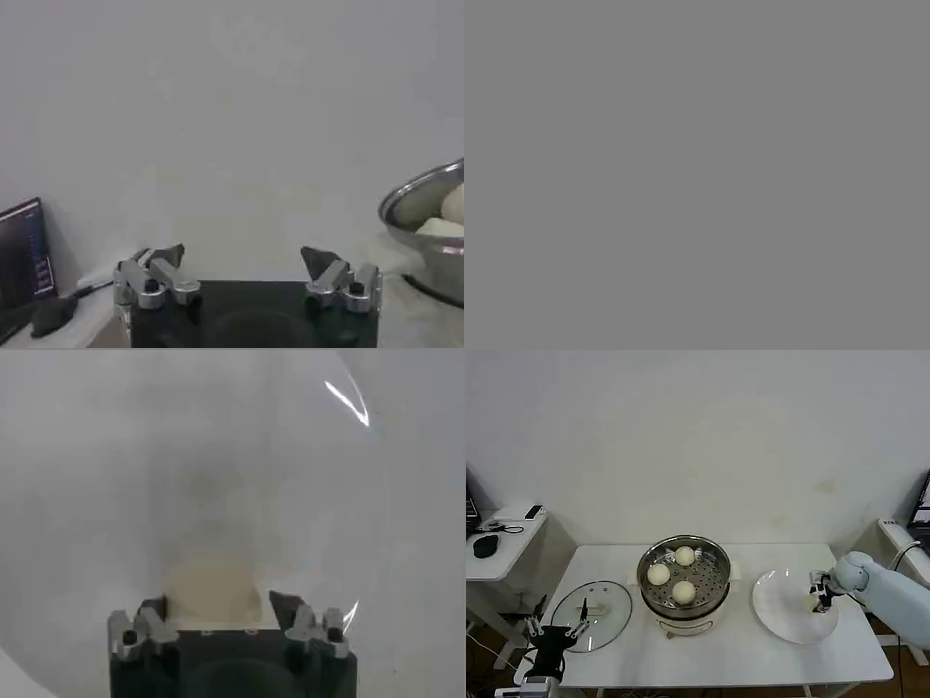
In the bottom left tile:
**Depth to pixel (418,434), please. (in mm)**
300 mm

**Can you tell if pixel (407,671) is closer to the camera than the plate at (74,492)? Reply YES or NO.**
NO

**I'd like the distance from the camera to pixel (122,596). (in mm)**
210 mm

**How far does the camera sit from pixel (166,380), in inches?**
8.3 in

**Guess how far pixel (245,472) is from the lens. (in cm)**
24.0 cm

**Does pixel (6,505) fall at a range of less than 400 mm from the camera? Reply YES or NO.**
YES

